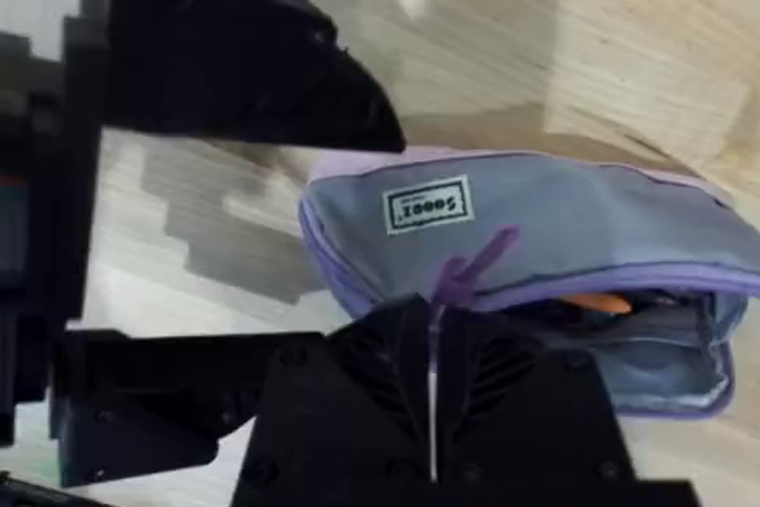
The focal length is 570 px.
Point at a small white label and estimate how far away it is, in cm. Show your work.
Pixel: (429, 204)
Edge pixels: (385, 213), (469, 197)
Apparent size = sqrt((469 - 385)^2 + (213 - 197)^2) = 86 px
Real size ≈ 3.8 cm
Distance from the camera = focal length * real size / apparent size = 570 * 3.8 / 86 = 25.2 cm
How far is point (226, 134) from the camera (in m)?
0.16
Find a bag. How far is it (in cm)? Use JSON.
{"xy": [502, 232], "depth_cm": 23.8}
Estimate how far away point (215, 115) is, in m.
0.15
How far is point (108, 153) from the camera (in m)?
0.29
